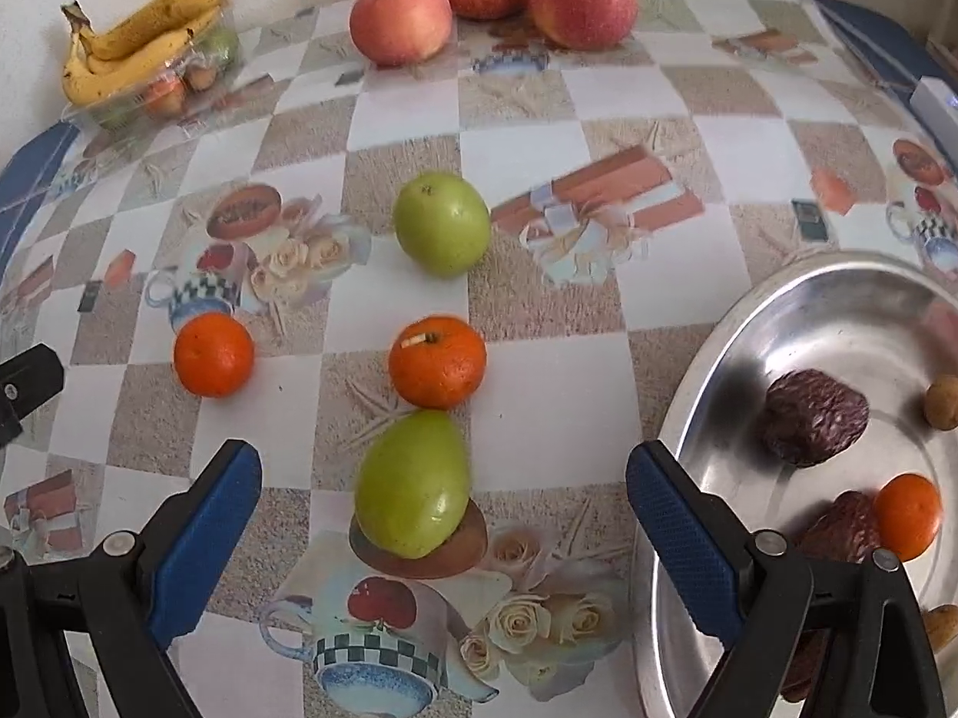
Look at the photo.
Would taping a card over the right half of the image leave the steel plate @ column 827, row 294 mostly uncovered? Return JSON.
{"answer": "no"}
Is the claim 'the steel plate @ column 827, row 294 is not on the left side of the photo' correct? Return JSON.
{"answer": "yes"}
